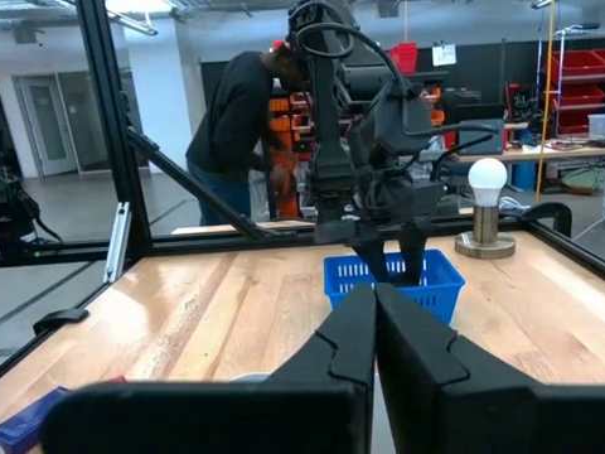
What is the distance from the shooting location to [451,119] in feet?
7.128

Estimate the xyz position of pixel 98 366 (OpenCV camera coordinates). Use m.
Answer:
(-0.215, 0.148, 0.445)

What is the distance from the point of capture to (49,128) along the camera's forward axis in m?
4.660

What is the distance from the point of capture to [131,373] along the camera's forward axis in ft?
1.401

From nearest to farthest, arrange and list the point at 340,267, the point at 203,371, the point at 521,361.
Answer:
the point at 521,361 → the point at 203,371 → the point at 340,267

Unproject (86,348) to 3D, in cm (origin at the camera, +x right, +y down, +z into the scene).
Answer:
(-24.6, 13.9, 48.2)

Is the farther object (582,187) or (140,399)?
(582,187)

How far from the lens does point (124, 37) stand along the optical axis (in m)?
4.585

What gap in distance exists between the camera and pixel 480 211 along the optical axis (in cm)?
63.8

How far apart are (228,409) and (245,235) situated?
0.751m

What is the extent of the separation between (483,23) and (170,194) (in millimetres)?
3499

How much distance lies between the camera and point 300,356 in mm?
66

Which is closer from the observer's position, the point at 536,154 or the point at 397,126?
the point at 397,126

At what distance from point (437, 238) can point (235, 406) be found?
736 millimetres

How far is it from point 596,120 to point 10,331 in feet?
11.976

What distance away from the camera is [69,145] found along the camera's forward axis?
4720 mm

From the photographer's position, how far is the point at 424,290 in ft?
1.393

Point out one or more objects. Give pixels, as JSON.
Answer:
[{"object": "person", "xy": [230, 126]}]
